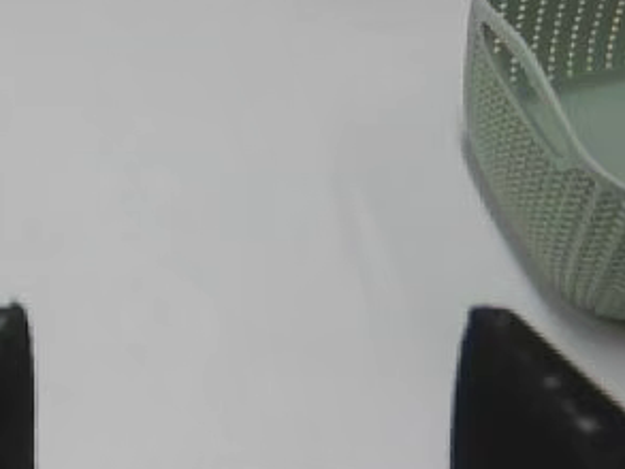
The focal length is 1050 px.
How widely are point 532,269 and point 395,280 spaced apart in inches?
2.17

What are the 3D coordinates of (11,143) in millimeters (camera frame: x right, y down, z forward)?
(-129, -38, 441)

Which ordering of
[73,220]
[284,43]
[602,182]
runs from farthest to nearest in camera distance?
[284,43]
[73,220]
[602,182]

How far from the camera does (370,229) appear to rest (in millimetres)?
431

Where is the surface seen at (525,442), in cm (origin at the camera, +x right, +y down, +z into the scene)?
(1.9, 1.8, 9.9)

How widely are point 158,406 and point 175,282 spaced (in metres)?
0.051

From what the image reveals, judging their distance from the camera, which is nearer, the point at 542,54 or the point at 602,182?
the point at 602,182

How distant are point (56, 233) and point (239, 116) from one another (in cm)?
9.9

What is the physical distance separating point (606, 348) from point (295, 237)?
12.3 cm

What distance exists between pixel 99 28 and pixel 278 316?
17.9 centimetres

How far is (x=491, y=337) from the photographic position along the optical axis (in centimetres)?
11.1

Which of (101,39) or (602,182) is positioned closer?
(602,182)

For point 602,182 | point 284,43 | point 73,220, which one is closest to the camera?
point 602,182

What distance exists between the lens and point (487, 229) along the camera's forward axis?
43.8cm

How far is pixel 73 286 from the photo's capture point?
401 millimetres

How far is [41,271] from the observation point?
404mm

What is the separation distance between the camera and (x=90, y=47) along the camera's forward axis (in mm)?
480

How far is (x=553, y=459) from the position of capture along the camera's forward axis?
94 millimetres

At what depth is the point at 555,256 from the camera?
39.5 cm

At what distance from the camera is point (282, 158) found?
1.473 feet

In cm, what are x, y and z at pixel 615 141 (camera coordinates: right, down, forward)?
(13.3, -4.2, 47.5)

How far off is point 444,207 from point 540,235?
53mm

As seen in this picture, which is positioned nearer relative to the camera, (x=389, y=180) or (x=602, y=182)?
(x=602, y=182)
